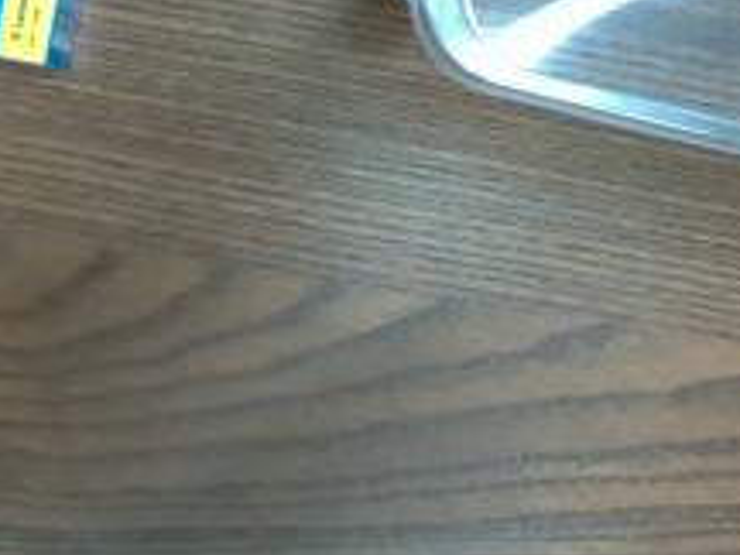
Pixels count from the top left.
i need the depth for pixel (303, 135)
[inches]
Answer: About 12.1 inches.
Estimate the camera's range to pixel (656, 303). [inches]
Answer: About 12.5 inches.
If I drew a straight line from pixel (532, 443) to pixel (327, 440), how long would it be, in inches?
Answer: About 2.3 inches.
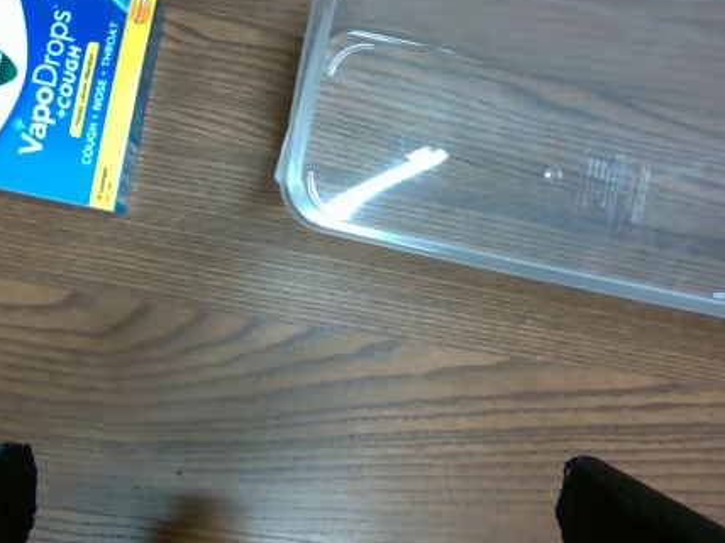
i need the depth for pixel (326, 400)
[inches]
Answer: About 12.3 inches.
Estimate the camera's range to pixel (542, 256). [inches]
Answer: About 13.4 inches.
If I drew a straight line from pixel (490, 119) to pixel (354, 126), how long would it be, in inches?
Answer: About 3.2 inches.
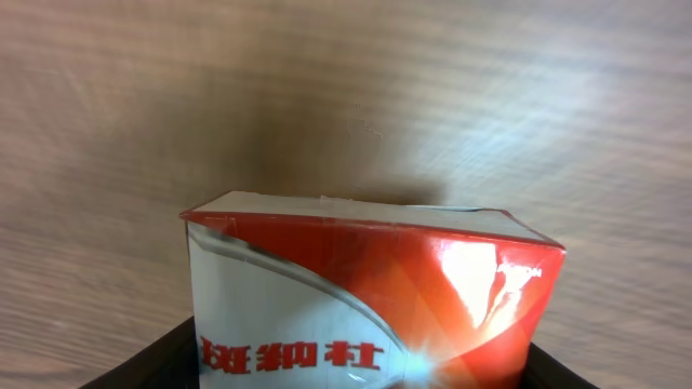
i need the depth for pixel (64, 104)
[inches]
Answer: About 5.3 inches.
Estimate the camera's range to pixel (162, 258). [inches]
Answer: About 5.5 inches.
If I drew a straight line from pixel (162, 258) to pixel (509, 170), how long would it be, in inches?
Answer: About 5.4 inches.
